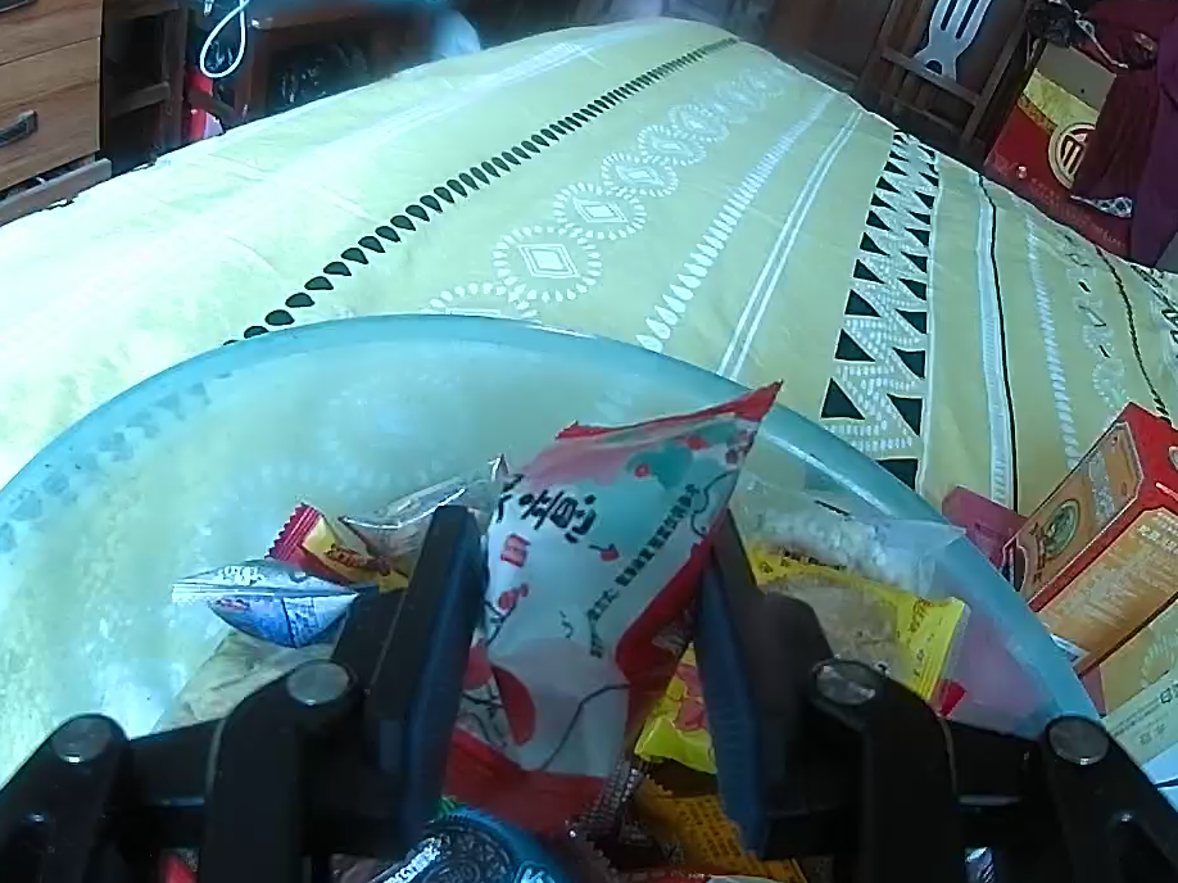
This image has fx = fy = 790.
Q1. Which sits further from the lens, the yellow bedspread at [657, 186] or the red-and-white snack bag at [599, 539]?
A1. Comparing the yellow bedspread and the red-and-white snack bag at [599, 539], the more distant object is the yellow bedspread.

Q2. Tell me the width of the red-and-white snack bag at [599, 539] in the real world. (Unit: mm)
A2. The width across the red-and-white snack bag at [599, 539] works out to 27mm.

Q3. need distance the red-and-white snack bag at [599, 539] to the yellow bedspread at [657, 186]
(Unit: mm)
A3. distance from the red-and-white snack bag at [599, 539] to the yellow bedspread at [657, 186] is roughly 599mm

